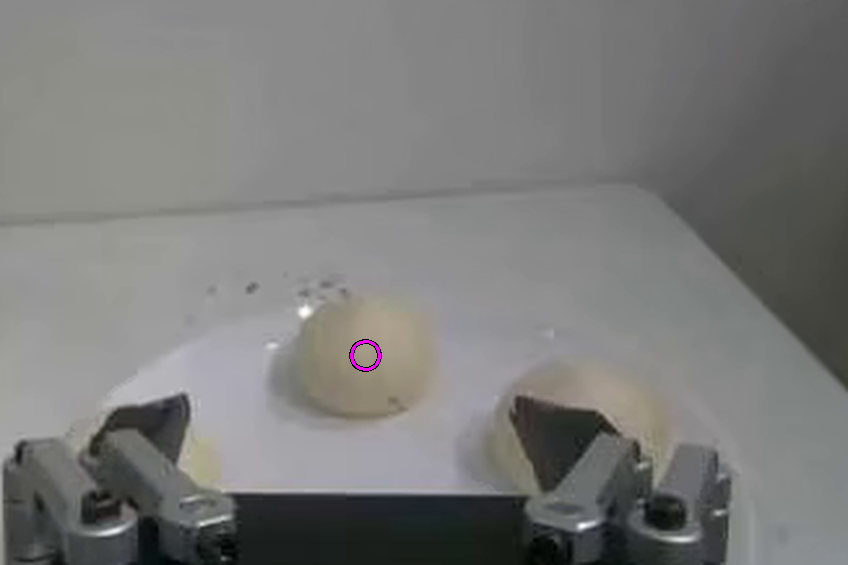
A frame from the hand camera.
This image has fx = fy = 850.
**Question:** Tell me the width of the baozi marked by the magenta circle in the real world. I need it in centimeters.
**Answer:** Around 7.9 cm.

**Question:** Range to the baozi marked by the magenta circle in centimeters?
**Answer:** Around 46.4 cm.

